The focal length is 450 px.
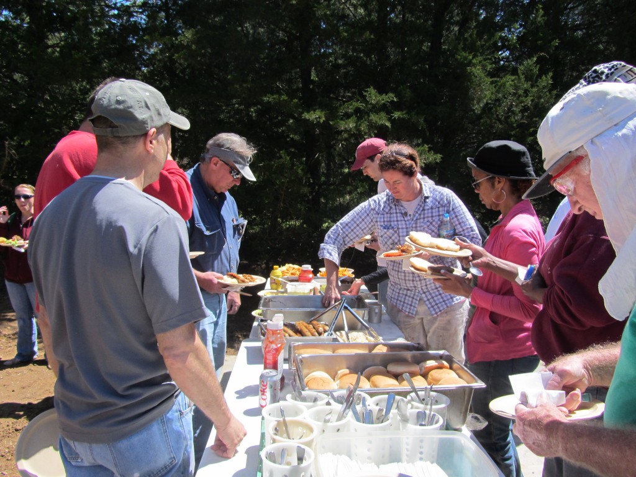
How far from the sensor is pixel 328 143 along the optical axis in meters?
7.52

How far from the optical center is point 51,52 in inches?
318

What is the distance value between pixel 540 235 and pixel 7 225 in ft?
17.9

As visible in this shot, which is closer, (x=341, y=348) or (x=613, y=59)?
(x=341, y=348)

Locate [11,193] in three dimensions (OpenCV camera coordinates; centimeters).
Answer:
(-565, -83, 825)

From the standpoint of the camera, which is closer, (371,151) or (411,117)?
(371,151)

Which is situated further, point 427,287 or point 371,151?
point 371,151

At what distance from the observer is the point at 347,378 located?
1.84 m

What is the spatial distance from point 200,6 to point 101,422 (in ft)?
26.9

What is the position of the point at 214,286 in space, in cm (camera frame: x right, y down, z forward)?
(-62, 28, 268)

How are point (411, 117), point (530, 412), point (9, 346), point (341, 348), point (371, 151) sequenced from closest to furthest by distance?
point (530, 412) → point (341, 348) → point (371, 151) → point (9, 346) → point (411, 117)

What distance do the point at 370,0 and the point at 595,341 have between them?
773 centimetres

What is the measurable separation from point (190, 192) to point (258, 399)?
111cm

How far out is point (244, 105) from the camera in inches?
309

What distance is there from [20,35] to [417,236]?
29.1 feet

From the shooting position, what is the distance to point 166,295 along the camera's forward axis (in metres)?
1.22

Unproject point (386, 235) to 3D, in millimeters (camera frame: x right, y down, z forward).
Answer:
(454, -18, 2957)

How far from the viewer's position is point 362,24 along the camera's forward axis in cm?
777

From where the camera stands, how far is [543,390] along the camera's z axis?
4.28 feet

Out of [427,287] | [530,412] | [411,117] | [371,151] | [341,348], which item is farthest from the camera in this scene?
[411,117]

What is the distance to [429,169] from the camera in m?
7.80

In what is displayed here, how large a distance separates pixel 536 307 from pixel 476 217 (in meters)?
6.19

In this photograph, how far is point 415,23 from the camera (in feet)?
25.3
